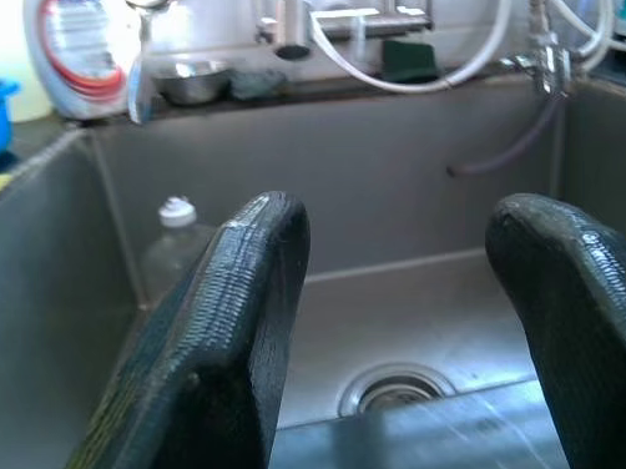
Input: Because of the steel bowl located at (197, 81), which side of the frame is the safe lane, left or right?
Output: right
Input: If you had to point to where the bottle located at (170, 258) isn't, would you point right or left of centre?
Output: right
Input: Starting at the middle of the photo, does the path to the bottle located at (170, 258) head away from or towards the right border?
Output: away from
